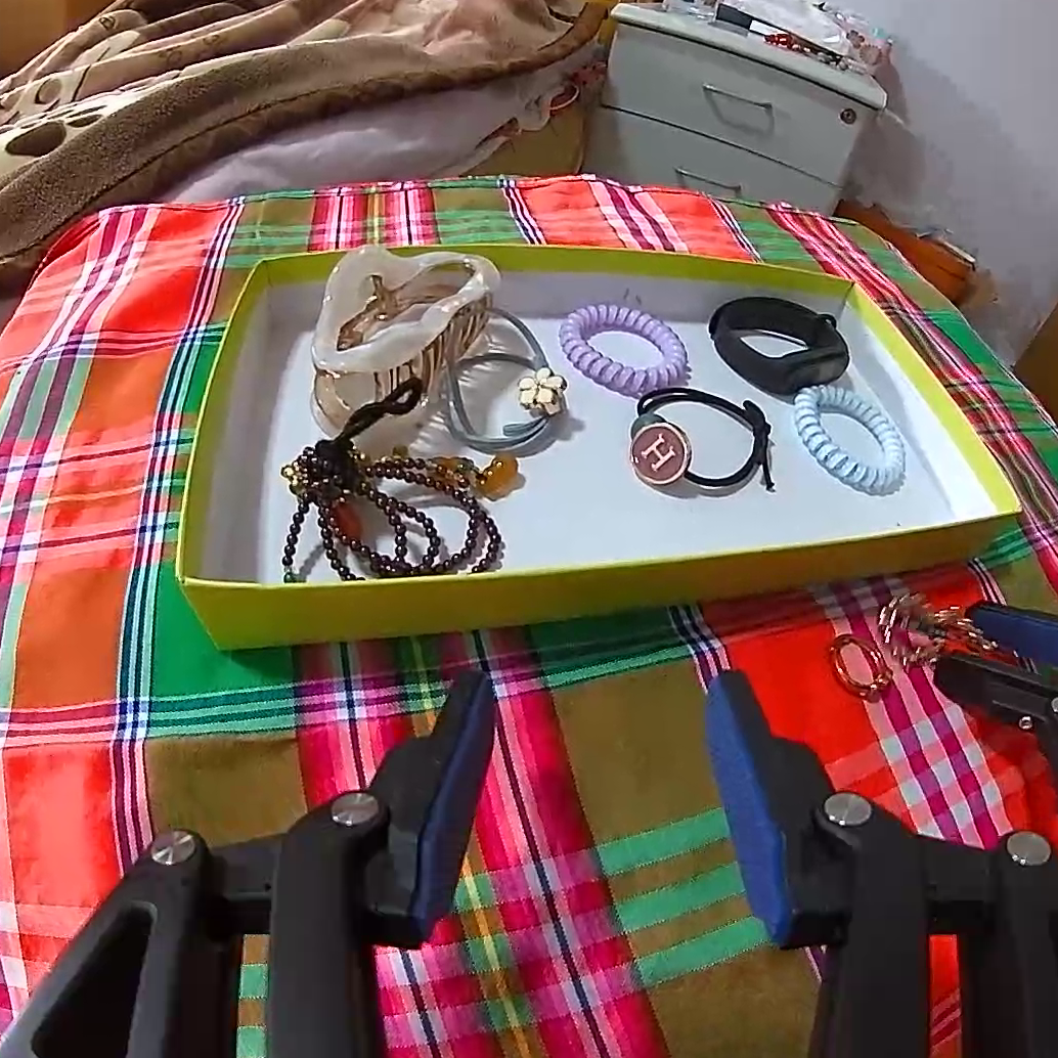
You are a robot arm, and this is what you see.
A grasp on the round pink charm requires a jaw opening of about 2.0 centimeters.
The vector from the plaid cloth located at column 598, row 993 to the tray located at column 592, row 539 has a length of 12.9 centimeters.
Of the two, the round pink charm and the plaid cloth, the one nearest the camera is the plaid cloth.
